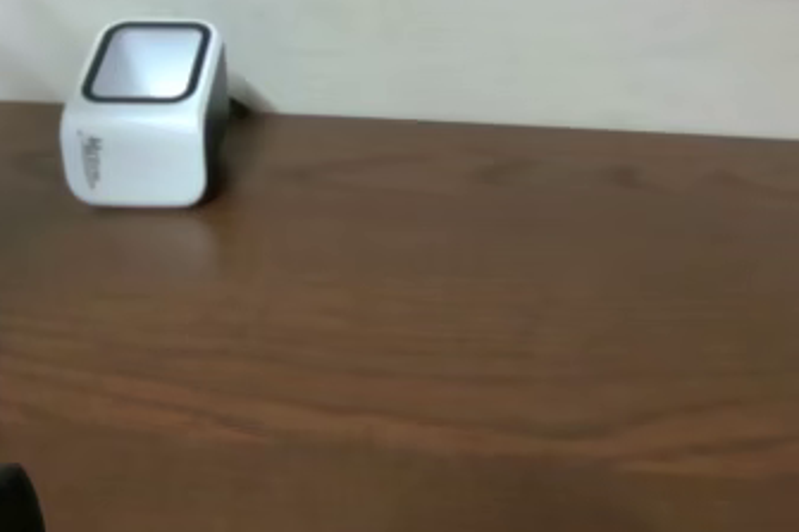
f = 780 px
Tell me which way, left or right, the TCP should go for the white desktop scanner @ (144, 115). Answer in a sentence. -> Measured against the claw, the white desktop scanner @ (144, 115) lies left.
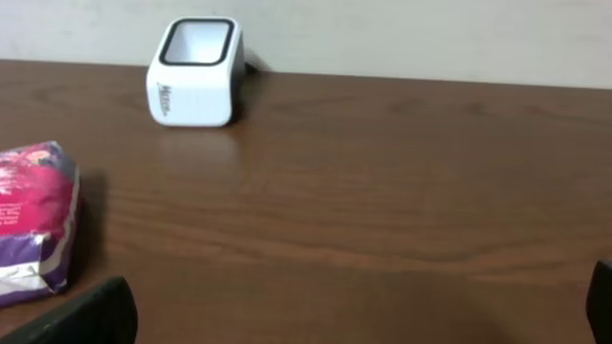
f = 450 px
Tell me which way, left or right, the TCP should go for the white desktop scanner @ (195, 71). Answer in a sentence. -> Measured against the claw, the white desktop scanner @ (195, 71) lies left.
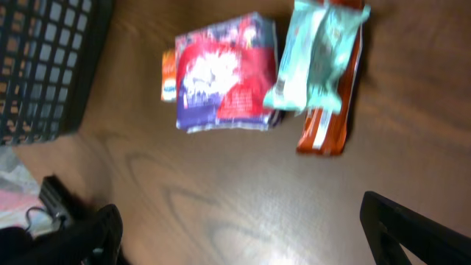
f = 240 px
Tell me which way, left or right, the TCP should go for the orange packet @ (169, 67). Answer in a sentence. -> Measured against the claw, the orange packet @ (169, 67) lies left.
